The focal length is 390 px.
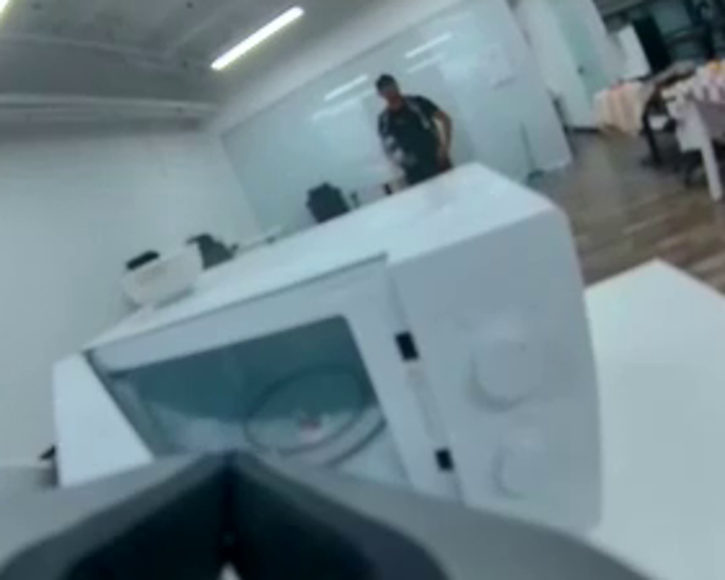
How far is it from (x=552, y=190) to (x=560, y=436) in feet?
16.133

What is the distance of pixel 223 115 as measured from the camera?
5436 millimetres

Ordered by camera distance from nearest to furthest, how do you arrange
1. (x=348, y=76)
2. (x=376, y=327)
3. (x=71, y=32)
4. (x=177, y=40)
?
(x=376, y=327) → (x=71, y=32) → (x=177, y=40) → (x=348, y=76)

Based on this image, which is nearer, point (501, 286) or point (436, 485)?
point (501, 286)

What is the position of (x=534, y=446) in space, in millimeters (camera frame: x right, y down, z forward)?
(112, 97, 248)

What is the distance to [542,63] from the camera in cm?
451.1

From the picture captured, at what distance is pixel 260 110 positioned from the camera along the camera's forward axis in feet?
17.476

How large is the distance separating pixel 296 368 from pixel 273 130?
5525mm

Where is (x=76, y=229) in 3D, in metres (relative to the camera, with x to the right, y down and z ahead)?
(-2.639, -0.565, 2.944)

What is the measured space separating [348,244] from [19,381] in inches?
126.16

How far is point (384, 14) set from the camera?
4.626m

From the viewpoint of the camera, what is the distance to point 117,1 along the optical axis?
117.90 inches

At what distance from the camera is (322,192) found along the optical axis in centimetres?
526.2

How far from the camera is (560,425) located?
0.787ft

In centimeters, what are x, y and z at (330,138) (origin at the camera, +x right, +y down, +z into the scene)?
(-38.1, -212.3, 530.9)

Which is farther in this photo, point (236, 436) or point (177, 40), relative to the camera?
point (177, 40)

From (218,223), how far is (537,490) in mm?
5344

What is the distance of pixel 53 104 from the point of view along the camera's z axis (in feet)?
8.370

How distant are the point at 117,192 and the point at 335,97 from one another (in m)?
3.228

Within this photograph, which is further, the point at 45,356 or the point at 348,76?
the point at 348,76

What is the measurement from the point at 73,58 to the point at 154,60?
1.197 meters

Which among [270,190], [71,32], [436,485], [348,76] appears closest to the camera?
[436,485]

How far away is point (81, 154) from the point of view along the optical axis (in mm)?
3172
